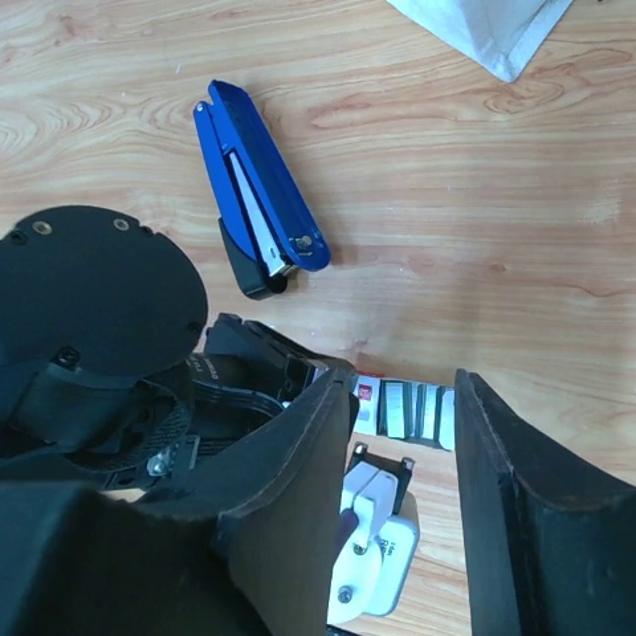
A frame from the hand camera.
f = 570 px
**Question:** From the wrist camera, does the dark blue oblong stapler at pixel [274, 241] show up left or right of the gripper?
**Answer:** left

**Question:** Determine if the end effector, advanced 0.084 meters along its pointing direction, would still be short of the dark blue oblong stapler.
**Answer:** yes

